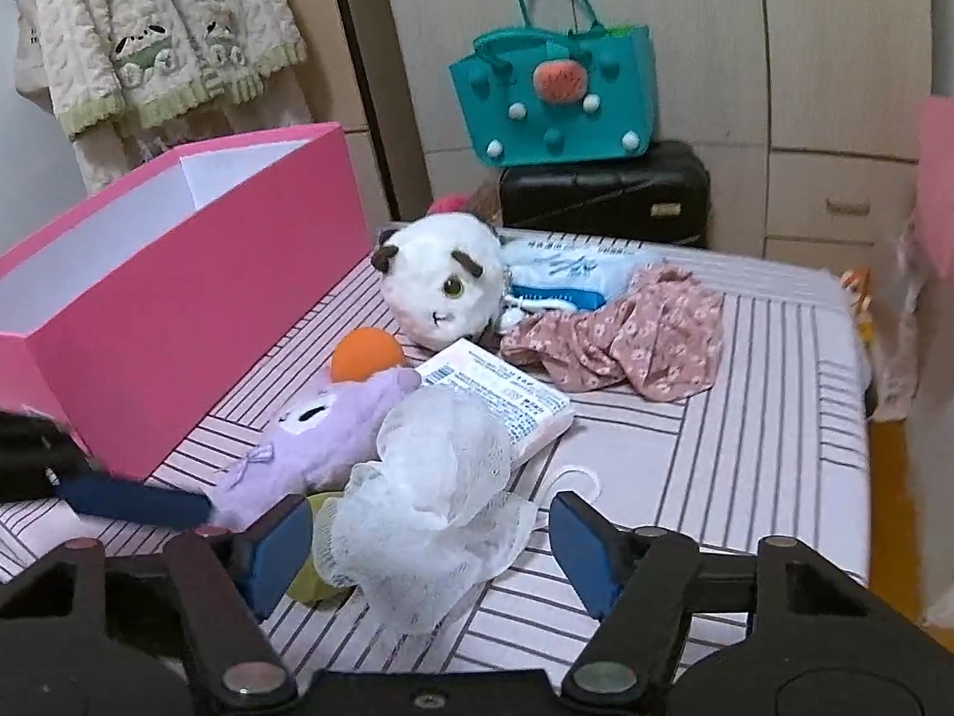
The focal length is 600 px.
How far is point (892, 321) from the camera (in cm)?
87.9
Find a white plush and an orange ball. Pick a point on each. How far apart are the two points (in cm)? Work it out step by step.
White plush: at (443, 285), depth ≈ 30.9 cm
Orange ball: at (368, 350), depth ≈ 30.9 cm
Gap in the image plane ≈ 5.2 cm
Depth gap = 30.9 − 30.9 = 0.0 cm
Straight-line distance = √(gap in the image plane² + depth gap²) = √(5.2² + 0.0²) = 5.2 cm
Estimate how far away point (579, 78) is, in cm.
80.0
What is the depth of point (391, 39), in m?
1.084
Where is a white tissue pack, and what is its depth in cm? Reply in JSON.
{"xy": [537, 415], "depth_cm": 26.3}
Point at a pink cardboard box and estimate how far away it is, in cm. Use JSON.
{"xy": [116, 325], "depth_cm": 27.7}
